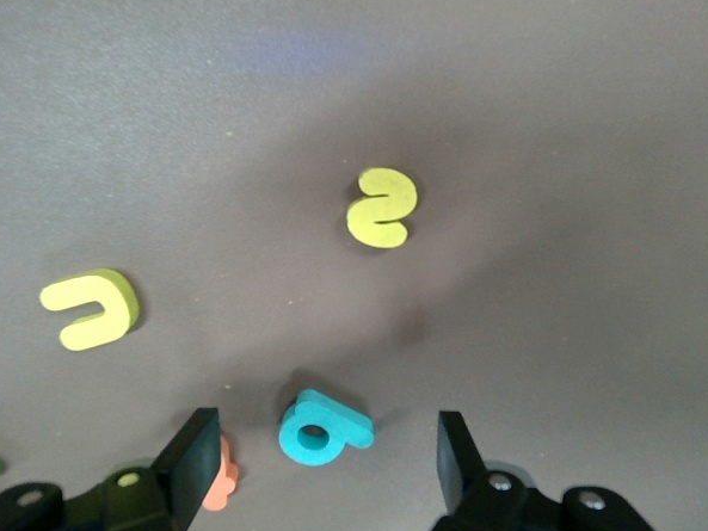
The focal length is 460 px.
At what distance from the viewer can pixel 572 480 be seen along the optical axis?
0.622 ft

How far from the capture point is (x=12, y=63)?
133 mm

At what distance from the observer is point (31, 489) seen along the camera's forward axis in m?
0.11

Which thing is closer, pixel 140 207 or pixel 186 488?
pixel 186 488

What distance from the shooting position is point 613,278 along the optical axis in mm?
164

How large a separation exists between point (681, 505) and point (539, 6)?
0.21 metres

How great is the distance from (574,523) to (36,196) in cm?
17.0

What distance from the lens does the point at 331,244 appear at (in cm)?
15.3

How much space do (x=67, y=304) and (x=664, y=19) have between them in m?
0.21

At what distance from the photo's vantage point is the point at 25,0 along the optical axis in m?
0.13

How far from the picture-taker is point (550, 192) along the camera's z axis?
15.4 centimetres

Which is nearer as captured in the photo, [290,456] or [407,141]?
[407,141]

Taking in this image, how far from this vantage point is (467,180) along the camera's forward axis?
0.15 metres

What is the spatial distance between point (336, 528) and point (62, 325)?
129mm

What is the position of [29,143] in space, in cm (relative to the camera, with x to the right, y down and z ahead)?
(-9.7, -3.7, 13.9)

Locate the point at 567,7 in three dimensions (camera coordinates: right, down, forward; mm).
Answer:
(65, -79, 138)

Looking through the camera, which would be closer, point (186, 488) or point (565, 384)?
point (186, 488)

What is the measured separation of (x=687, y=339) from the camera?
0.17 metres

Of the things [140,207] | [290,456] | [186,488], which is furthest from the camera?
[290,456]

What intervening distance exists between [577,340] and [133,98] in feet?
0.56

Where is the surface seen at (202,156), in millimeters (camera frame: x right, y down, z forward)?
(-47, -34, 143)

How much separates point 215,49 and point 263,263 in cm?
6.6

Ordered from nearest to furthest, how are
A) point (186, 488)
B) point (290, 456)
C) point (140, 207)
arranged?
point (186, 488), point (140, 207), point (290, 456)
